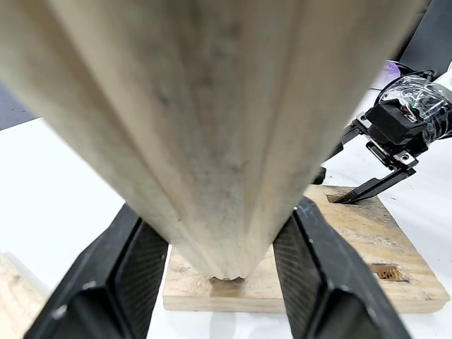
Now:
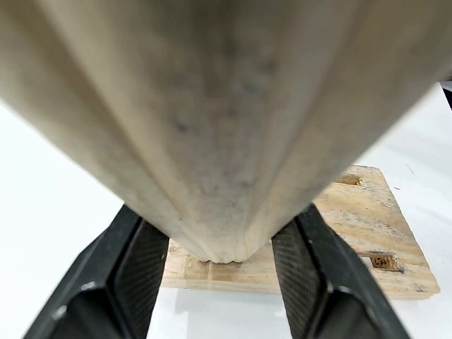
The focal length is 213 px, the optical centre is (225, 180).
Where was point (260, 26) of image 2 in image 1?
out of view
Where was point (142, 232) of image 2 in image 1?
on the gripper
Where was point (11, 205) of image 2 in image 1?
[75, 167]
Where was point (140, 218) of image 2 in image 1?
on the gripper
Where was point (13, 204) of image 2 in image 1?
[76, 167]
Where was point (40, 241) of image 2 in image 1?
[90, 191]
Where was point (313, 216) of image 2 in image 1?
on the gripper
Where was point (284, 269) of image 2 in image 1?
on the gripper
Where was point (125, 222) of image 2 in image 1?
on the gripper
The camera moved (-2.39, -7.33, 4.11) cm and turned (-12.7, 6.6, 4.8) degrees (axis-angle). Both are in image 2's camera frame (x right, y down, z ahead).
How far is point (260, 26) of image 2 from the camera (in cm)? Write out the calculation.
Match in image 1: out of view, so can't triangulate
Depth ≈ 3.1 cm
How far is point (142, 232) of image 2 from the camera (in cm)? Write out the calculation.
Match in image 1: it moves with the camera, so can't triangulate
Depth ≈ 6.3 cm
